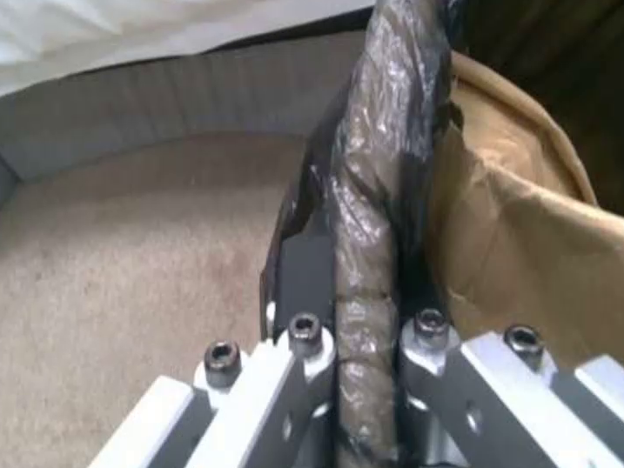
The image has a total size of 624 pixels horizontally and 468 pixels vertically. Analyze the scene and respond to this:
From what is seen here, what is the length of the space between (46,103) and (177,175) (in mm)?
236

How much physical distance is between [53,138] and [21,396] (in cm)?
35.3

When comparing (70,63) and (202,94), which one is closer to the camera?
(70,63)

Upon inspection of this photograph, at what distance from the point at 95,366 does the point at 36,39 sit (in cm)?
34.7

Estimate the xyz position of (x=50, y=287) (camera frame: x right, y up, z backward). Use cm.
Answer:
(-43.6, -6.7, -70.9)

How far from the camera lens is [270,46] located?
671mm

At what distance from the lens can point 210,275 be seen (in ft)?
2.225

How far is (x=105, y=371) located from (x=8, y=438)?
0.141 metres

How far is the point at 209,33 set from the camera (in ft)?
1.767

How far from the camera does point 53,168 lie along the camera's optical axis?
2.695 feet

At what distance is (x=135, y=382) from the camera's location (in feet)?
1.985

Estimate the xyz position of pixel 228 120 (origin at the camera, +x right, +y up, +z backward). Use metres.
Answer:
(-0.155, 0.159, -0.787)

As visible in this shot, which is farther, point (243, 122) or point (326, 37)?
point (243, 122)

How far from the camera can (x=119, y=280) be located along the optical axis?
695 millimetres

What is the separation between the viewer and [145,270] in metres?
0.698

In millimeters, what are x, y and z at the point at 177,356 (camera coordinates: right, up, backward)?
(-192, -131, -617)

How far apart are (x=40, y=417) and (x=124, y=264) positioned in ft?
0.667

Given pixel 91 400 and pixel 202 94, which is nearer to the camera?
pixel 91 400

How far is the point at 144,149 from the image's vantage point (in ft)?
2.712

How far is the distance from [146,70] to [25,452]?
0.462 metres

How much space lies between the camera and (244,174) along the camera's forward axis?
0.769m
